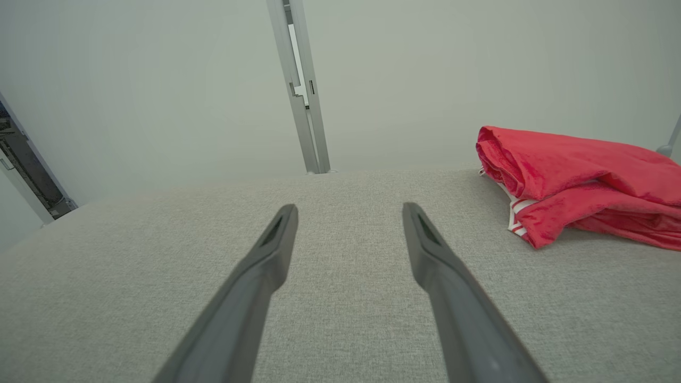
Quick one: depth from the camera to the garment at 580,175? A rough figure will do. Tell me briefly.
The camera is 25 cm from the garment at 580,175.

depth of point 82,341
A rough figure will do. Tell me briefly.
Its depth is about 24 cm.

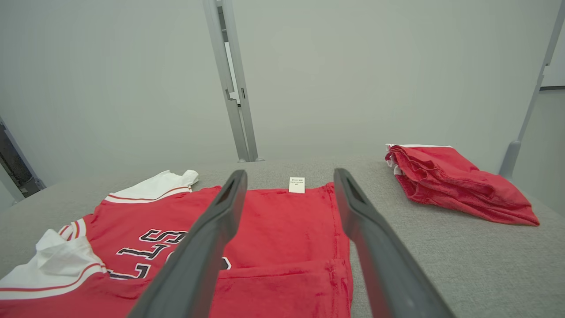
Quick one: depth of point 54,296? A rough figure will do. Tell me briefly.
The camera is 23 cm from point 54,296.

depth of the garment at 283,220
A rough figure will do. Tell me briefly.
Its depth is about 31 cm.

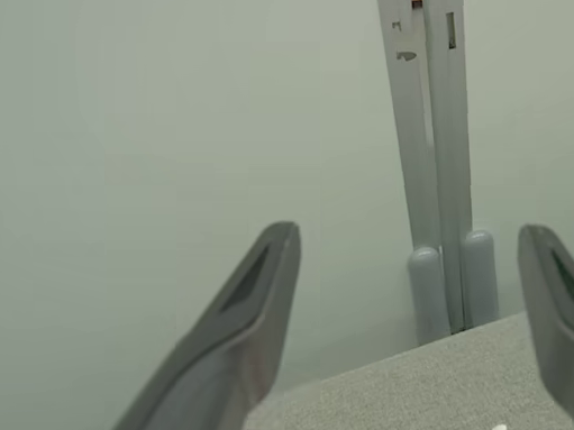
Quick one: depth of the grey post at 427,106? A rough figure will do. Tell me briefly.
The camera is 56 cm from the grey post at 427,106.

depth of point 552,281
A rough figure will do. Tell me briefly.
Its depth is about 8 cm.

